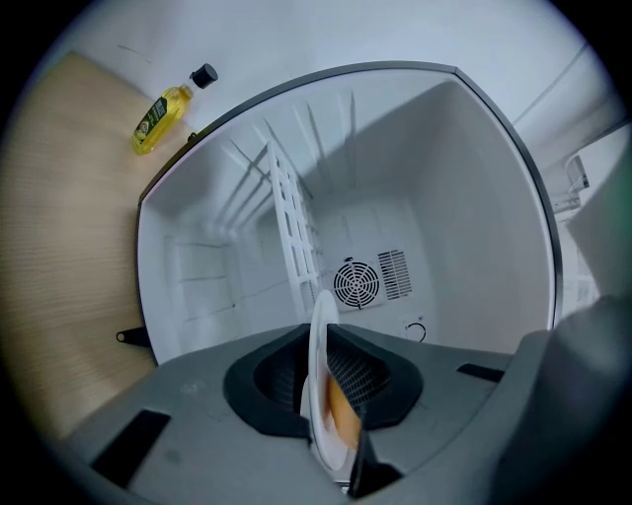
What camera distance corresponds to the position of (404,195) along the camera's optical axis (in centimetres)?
24.4

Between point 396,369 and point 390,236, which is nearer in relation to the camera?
point 396,369

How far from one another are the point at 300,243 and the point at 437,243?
0.207 metres

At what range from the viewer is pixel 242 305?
0.285 m

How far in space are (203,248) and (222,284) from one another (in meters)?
0.079

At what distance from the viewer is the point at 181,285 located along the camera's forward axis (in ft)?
0.567

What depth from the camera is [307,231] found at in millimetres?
188

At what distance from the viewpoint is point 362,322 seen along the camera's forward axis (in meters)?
0.248

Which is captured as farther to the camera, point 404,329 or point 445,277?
point 404,329

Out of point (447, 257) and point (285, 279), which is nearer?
point (447, 257)

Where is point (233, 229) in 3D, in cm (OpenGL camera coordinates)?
(-18.4, 4.9, -29.7)

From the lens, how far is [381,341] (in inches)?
2.68

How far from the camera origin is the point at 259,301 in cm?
28.3

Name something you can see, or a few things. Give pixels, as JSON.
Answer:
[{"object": "white plate", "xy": [319, 375]}, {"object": "small yellow bottle", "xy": [163, 110]}]

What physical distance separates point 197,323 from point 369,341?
252 mm

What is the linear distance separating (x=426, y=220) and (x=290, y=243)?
22.2 cm

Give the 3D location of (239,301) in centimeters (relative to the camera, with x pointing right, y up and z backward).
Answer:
(-16.6, -10.5, -28.4)

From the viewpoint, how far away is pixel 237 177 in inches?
6.29
